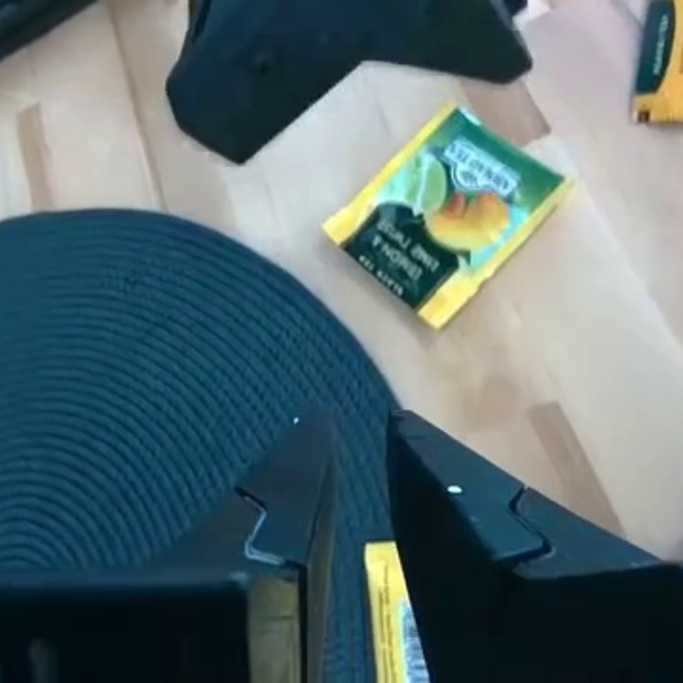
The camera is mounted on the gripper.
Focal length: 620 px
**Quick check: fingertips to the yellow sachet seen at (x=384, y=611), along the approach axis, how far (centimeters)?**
6.6 cm.

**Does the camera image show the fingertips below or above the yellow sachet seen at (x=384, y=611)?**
Above.

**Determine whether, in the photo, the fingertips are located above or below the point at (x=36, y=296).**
Below.

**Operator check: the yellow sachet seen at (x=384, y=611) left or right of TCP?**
Right.

